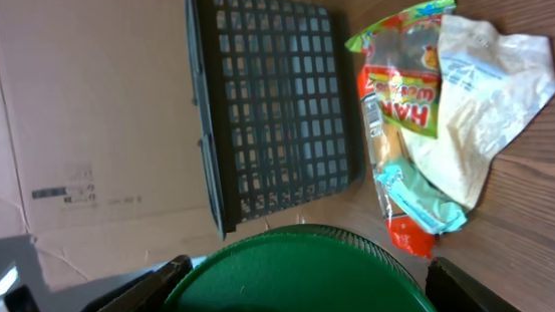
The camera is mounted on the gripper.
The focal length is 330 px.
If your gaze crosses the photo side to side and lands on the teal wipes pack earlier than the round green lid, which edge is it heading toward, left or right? left
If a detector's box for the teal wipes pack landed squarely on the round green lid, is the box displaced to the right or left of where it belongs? left
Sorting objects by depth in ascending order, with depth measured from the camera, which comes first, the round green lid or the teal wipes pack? the round green lid
